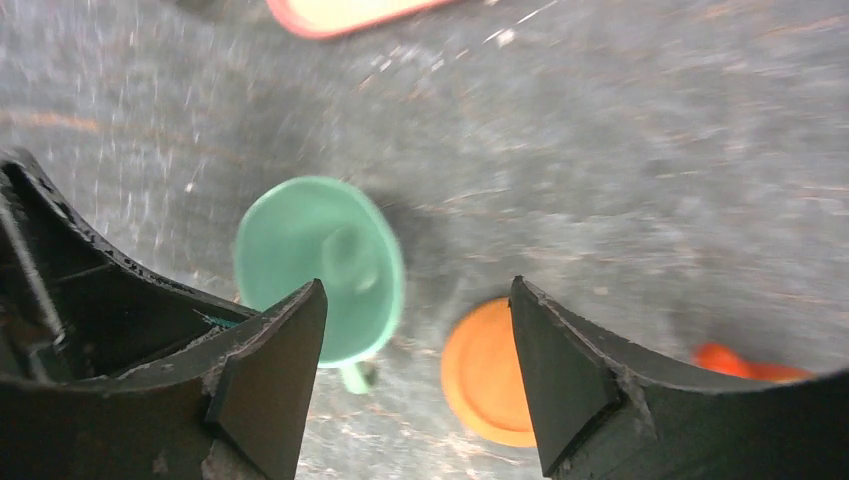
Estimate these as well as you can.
Q: is the teal cup at (316, 234) more right than the gripper fingers
Reply YES or NO.
A: NO
Q: How far away along the pointing direction is the teal cup at (316, 234) from the gripper fingertips?
A: around 0.087 m
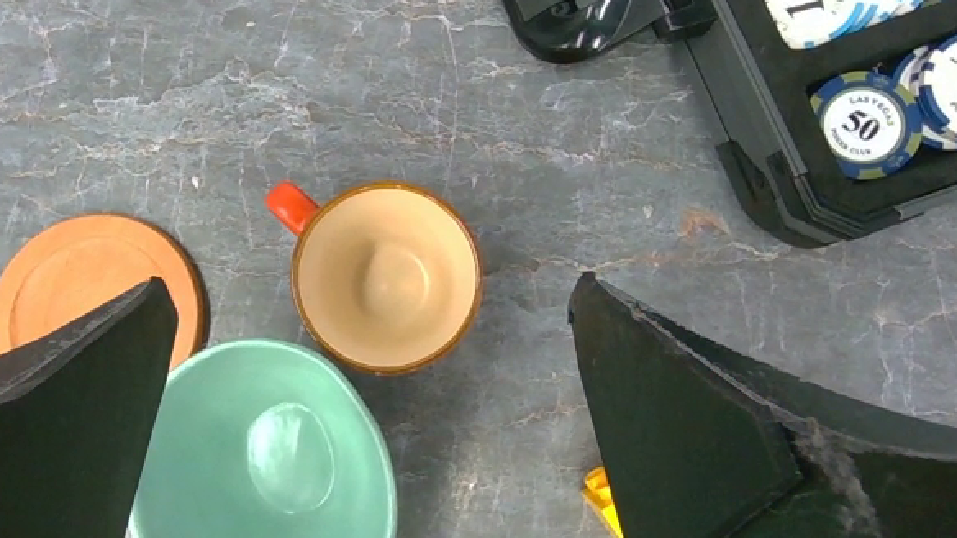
Q: is the teal cup at (263, 515) more right than the gripper fingers
Reply YES or NO.
A: NO
Q: How far away along the pointing direction is the brown cup at (384, 263) from the gripper fingertips?
A: around 0.060 m
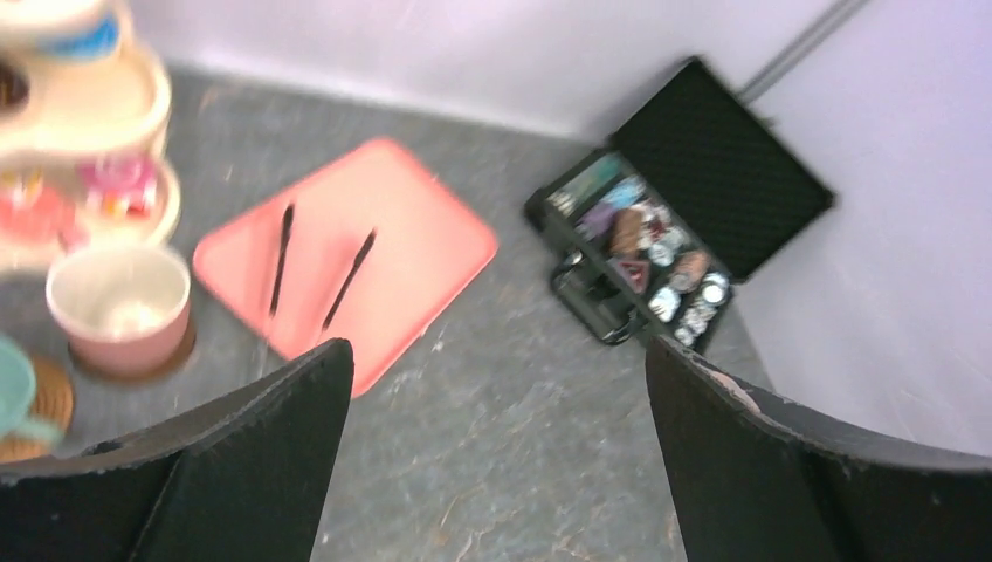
Q: is the pink cup at (115, 283) more right than the gripper fingers
Reply YES or NO.
A: NO
Q: How far away along the pointing direction is the teal cup at (12, 369) from the gripper fingertips?
A: around 0.095 m
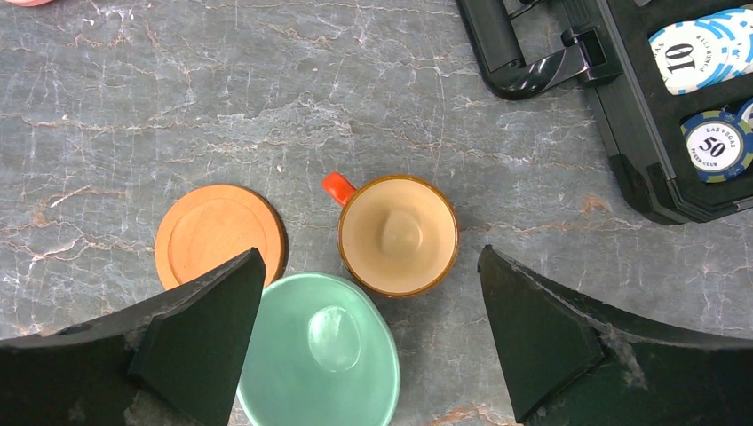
Q: is the teal cup at (320, 376) more right than the gripper fingers
Reply YES or NO.
A: NO
Q: How far away along the pointing direction is the brown cup at (399, 237) from the gripper fingertips?
A: around 0.038 m
